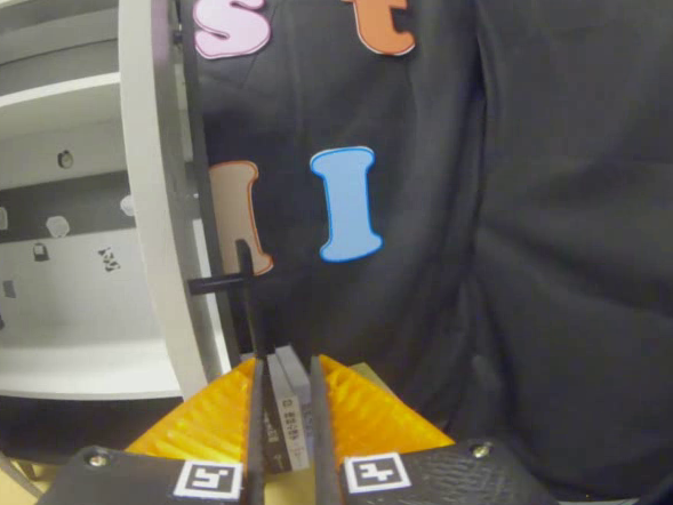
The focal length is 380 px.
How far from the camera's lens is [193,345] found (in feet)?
0.508

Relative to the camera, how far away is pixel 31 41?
0.335 m

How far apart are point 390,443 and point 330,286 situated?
88.4 cm

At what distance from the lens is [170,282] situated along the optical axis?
0.478 feet

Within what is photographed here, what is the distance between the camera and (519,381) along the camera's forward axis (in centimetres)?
101.3

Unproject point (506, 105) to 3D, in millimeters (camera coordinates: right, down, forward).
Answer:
(489, -433, 858)

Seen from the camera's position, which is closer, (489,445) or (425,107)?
(489,445)

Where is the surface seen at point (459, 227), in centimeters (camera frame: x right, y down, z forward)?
(36.7, -7.3, 103.8)

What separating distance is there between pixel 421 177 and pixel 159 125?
87.8cm

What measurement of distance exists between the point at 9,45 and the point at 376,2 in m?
0.885

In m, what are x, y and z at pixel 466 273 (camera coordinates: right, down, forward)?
(0.417, 0.084, 1.118)

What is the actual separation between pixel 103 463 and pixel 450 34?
1.147 meters

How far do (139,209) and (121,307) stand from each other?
648 millimetres

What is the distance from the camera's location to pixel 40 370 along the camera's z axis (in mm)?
437

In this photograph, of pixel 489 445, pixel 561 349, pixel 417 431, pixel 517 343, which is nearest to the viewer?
pixel 489 445

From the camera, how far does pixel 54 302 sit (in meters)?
0.591

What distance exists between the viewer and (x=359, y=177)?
35.29 inches

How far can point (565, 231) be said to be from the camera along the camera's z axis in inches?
30.67

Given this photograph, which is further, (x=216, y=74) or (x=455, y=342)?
(x=455, y=342)

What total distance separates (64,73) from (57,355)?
59.8cm

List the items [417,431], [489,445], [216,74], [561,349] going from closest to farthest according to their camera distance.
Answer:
1. [489,445]
2. [417,431]
3. [216,74]
4. [561,349]

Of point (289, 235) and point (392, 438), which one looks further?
point (289, 235)

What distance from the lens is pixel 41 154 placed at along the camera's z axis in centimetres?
49.9
